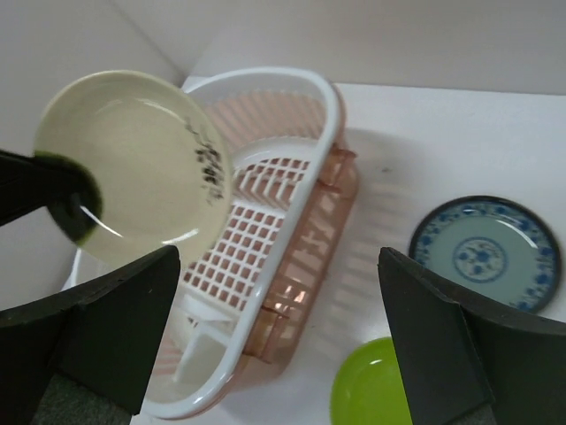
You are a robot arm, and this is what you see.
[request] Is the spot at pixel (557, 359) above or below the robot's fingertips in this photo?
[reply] Below
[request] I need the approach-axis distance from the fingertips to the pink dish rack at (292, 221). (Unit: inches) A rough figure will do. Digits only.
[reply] 5
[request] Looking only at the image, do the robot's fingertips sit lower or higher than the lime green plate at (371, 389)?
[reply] Higher
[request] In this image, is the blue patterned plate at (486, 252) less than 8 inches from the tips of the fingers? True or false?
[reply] False
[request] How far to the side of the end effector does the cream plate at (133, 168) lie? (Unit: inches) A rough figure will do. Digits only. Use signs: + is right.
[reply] -5
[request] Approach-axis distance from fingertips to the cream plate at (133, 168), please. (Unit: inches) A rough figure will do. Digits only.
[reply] 4
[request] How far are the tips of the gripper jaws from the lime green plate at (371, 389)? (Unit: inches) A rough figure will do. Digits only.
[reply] 12
